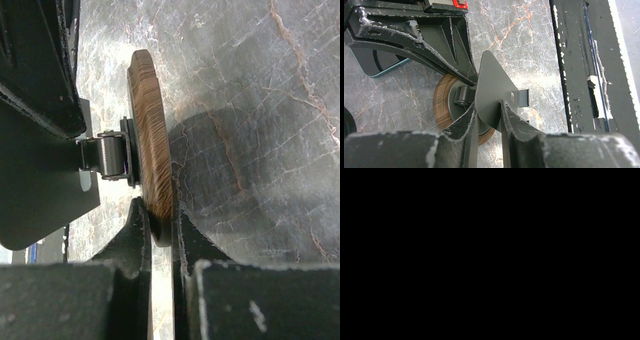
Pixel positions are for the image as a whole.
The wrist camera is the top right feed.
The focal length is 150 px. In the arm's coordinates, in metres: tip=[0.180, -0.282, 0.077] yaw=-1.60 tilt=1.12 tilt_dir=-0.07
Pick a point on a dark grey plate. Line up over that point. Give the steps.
Dark grey plate: at (494, 87)
Spot straight below the gripper: (488, 108)
Error right in the image ~ 0.001 m
Error up in the image ~ 0.012 m
Image right, in the arm's axes = (cos(yaw), sin(yaw)) = (cos(-1.60), sin(-1.60)) = (-0.029, -1.000)
Image up, in the arm's axes = (-sin(yaw), cos(yaw)) = (1.000, -0.029)
Move = error right * image right + error up * image up = 0.001 * (-0.029, -1.000) + 0.012 * (1.000, -0.029) = (0.012, -0.001) m
New position = tip + move = (0.180, -0.282) + (0.012, -0.001) = (0.192, -0.283) m
Distance to move = sqrt(0.012**2 + (-0.001)**2) = 0.012 m
Lined up already (within 0.02 m)? 0.012 < 0.02, so yes
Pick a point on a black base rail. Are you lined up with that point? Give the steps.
Black base rail: at (581, 70)
Spot straight below the gripper: (488, 108)
Error right in the image ~ 0.155 m
Error up in the image ~ 0.063 m
Image right, in the arm's axes = (cos(yaw), sin(yaw)) = (cos(-1.60), sin(-1.60)) = (-0.029, -1.000)
Image up, in the arm's axes = (-sin(yaw), cos(yaw)) = (1.000, -0.029)
Move = error right * image right + error up * image up = 0.155 * (-0.029, -1.000) + 0.063 * (1.000, -0.029) = (0.059, -0.157) m
New position = tip + move = (0.180, -0.282) + (0.059, -0.157) = (0.239, -0.439) m
Distance to move = sqrt(0.059**2 + (-0.157)**2) = 0.168 m
Lined up (within 0.02 m)? 0.168 >= 0.02, so no
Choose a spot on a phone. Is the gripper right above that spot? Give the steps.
Phone: at (378, 63)
Spot straight below the gripper: (488, 108)
Error right in the image ~ -0.153 m
Error up in the image ~ 0.062 m
Image right, in the arm's axes = (cos(yaw), sin(yaw)) = (cos(-1.60), sin(-1.60)) = (-0.029, -1.000)
Image up, in the arm's axes = (-sin(yaw), cos(yaw)) = (1.000, -0.029)
Move = error right * image right + error up * image up = -0.153 * (-0.029, -1.000) + 0.062 * (1.000, -0.029) = (0.066, 0.151) m
New position = tip + move = (0.180, -0.282) + (0.066, 0.151) = (0.246, -0.131) m
Distance to move = sqrt(0.066**2 + 0.151**2) = 0.165 m
Lined up (within 0.02 m)? 0.165 >= 0.02, so no
